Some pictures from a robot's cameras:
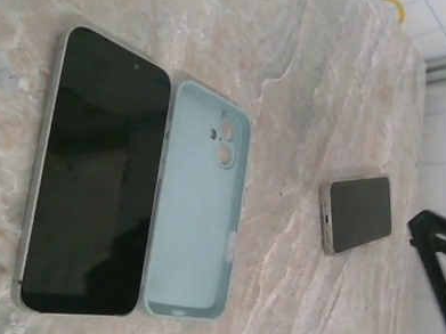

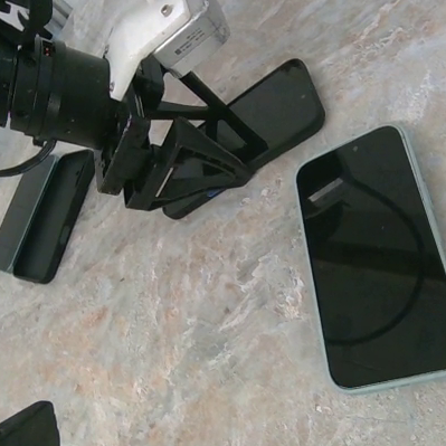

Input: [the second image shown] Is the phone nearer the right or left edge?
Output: Right.
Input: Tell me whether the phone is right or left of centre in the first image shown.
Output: Left.
